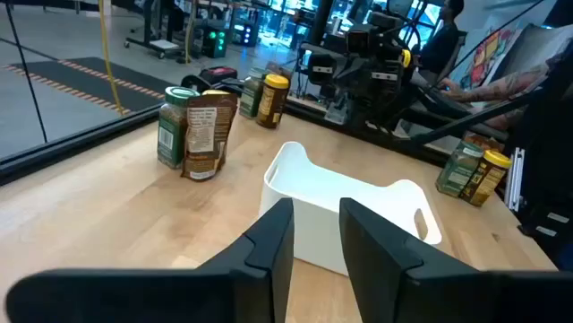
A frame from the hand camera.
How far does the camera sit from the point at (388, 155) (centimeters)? Around 69.5 cm
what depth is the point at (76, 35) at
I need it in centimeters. Around 376.8 cm
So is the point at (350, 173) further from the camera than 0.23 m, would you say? Yes
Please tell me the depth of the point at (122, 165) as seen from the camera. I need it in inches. Around 15.2 in
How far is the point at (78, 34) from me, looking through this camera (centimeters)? Around 379.2 cm
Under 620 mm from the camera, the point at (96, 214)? Yes
